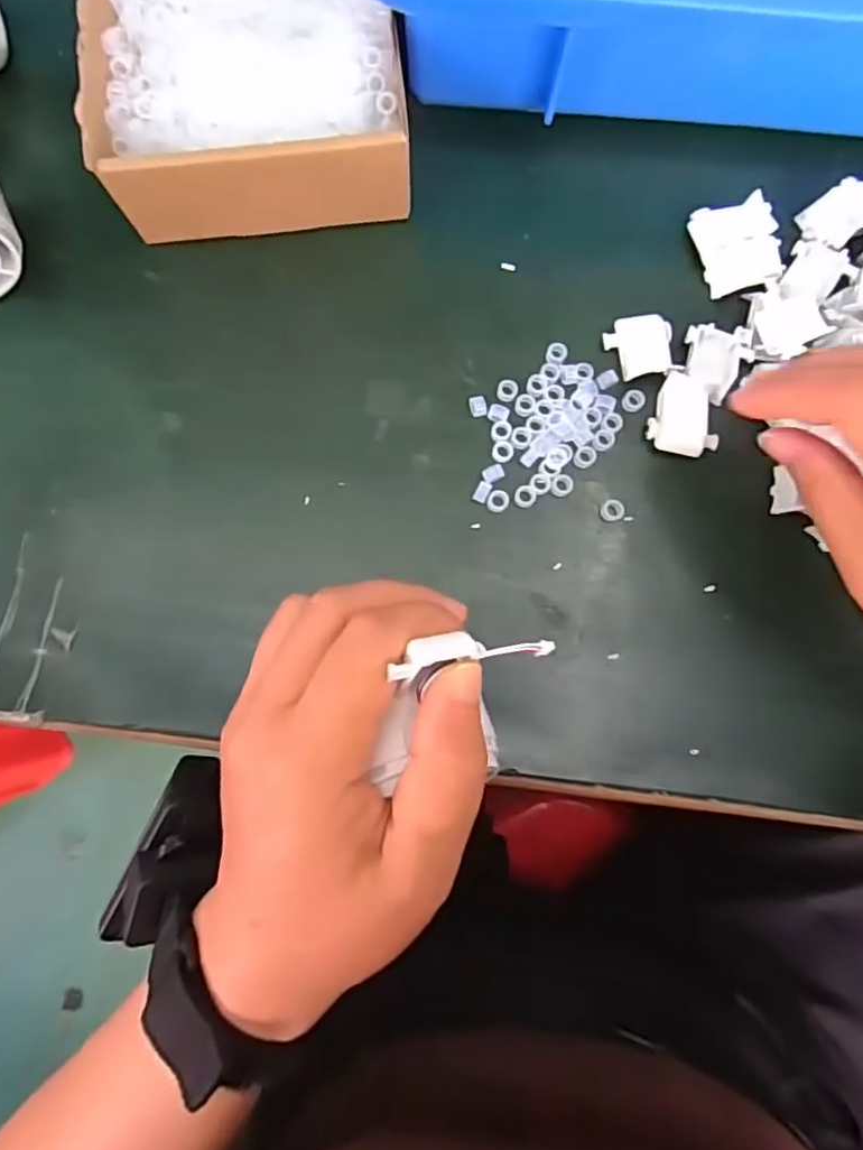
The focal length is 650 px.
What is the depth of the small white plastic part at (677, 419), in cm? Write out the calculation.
Endpoints: (679, 369), (679, 456)
True size: about 3.8 cm
Apparent size = 456 - 369 = 87 px
Distance from the camera = focal length * true size / apparent size = 650 * 3.8 / 87 = 28.4 cm
